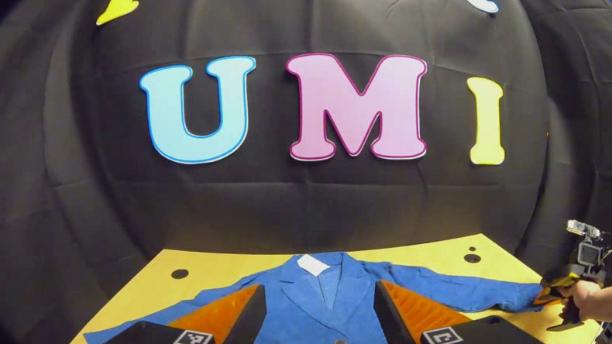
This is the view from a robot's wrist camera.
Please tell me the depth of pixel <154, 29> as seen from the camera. About 0.510 m.
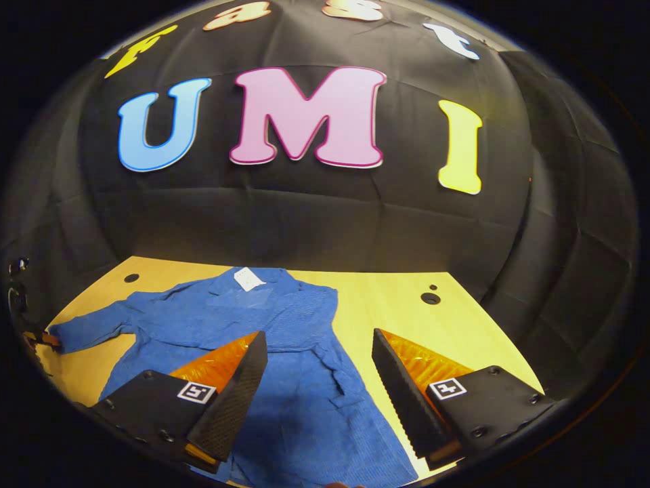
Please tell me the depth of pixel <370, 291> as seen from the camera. About 0.526 m.
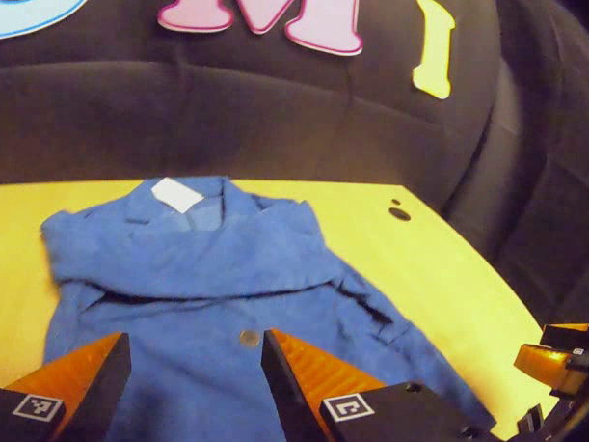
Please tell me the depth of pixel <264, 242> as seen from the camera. About 0.423 m.
